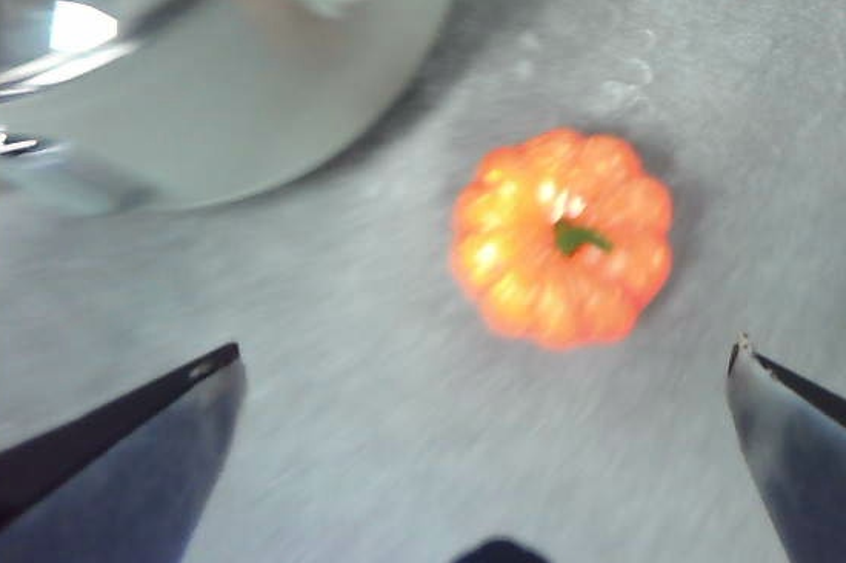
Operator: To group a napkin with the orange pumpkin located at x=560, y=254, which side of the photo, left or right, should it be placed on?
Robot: right
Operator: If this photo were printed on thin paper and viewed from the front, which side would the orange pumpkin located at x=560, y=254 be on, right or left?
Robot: right
